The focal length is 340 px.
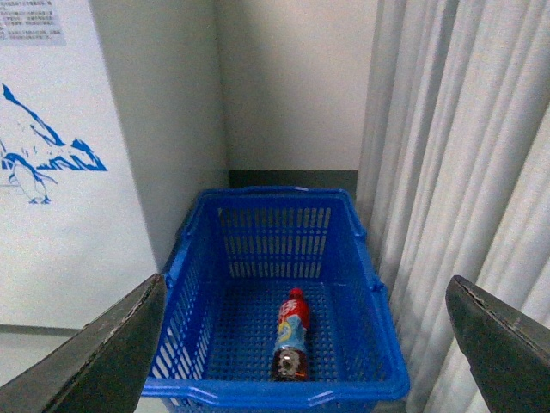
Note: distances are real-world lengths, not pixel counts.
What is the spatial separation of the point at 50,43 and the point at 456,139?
1.666 ft

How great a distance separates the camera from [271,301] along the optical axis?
0.82m

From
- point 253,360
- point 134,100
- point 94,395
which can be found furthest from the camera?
point 253,360

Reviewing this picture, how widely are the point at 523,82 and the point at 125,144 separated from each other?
0.45 m

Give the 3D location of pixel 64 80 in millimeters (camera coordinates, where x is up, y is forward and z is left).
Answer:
(156, 406, 253)

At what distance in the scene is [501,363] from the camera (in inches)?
3.08

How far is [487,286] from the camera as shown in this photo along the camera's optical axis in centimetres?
39.9

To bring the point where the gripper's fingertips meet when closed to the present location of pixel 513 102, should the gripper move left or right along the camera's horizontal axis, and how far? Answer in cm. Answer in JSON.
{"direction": "right", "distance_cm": 23.2}

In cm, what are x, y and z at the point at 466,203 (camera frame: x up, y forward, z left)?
(0.9, 43.1, -24.2)

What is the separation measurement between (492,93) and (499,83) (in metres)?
0.01

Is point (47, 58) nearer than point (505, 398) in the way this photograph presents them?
No

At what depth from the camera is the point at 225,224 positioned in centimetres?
80.3

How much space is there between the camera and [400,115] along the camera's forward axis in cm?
64.6

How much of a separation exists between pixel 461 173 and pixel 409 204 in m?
0.18

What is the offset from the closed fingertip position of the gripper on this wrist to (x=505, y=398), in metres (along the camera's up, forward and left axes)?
(-0.021, -0.022, -0.045)

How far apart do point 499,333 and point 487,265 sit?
39.2 centimetres

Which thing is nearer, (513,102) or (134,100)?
(513,102)

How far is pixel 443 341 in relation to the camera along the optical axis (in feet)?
1.69

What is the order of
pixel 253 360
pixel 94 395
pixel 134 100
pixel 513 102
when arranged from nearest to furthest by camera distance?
pixel 94 395
pixel 513 102
pixel 134 100
pixel 253 360

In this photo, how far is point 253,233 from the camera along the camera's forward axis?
2.681ft

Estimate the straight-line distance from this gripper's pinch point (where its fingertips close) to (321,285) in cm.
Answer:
76.8

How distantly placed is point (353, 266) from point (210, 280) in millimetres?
315

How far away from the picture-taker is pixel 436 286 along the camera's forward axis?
0.51 m

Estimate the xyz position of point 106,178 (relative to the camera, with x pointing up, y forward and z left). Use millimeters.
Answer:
(44, 474, 234)

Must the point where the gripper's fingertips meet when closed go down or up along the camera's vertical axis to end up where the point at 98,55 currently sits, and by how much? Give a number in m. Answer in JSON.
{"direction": "up", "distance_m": 0.204}

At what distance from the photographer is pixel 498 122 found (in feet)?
1.20

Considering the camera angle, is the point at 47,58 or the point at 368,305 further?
the point at 368,305
